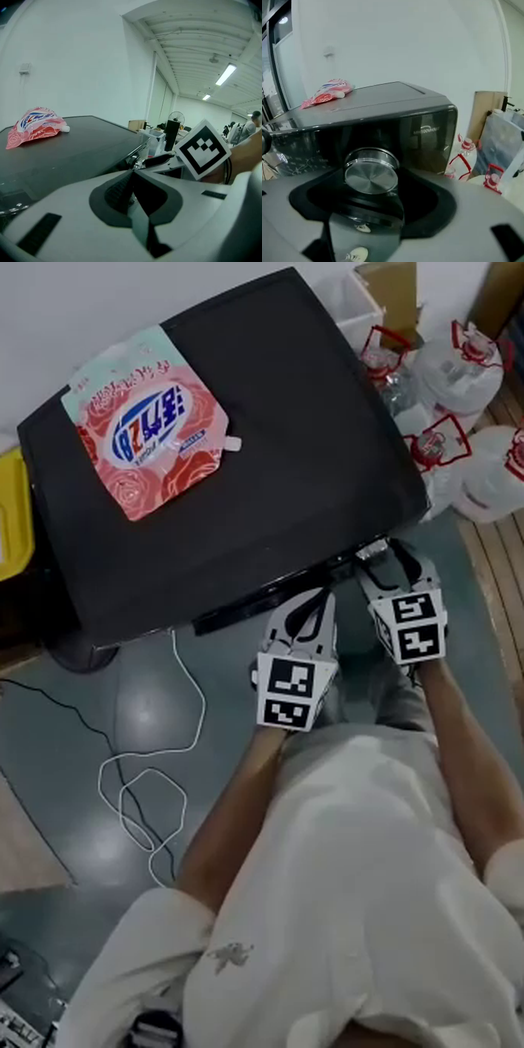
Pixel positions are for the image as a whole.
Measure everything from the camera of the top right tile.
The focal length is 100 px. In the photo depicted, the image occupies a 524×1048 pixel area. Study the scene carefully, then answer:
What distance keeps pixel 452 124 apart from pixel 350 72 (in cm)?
86.2

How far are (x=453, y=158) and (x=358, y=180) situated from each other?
46.4cm

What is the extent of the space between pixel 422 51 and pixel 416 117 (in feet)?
2.802

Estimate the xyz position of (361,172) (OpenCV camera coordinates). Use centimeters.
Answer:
(-2.9, 4.0, 8.6)

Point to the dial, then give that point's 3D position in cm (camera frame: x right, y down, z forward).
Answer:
[371, 175], at (-1.9, 4.5, 8.9)

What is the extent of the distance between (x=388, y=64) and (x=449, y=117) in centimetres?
78.2

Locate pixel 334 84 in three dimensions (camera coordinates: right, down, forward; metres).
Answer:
(-0.231, -0.187, 0.308)

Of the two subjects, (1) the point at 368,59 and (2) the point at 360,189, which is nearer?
(2) the point at 360,189

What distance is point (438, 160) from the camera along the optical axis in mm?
121

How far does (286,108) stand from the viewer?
95.8cm

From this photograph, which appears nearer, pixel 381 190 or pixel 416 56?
pixel 381 190

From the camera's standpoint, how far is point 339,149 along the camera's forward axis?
0.098 metres

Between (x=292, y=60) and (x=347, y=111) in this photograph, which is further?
(x=292, y=60)

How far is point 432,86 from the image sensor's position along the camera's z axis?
2.583ft

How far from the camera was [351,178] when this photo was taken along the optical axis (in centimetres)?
8.8

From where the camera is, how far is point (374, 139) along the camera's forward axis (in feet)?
0.316

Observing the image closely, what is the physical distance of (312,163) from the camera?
10.5 centimetres

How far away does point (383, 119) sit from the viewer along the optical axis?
0.088 metres
